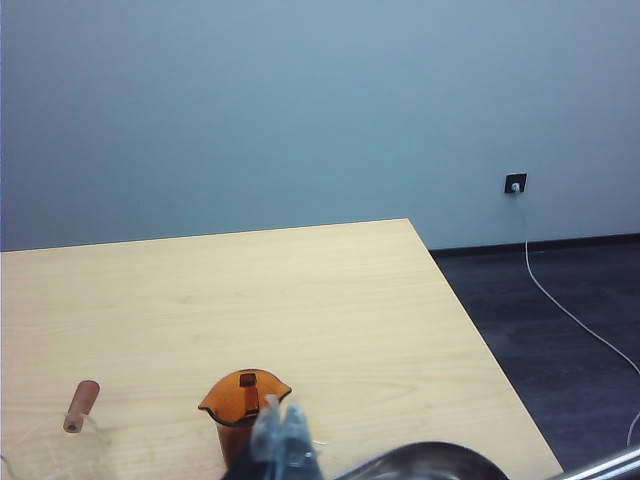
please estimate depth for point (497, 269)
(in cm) approximately 204.3 centimeters
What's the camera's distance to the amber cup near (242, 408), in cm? approximately 38.9 centimeters
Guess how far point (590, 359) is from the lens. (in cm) approximately 152.1 centimeters
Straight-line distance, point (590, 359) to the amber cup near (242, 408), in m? approximately 1.501 meters
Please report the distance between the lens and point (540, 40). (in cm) approximately 169.7 centimeters
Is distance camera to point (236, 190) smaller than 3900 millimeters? yes
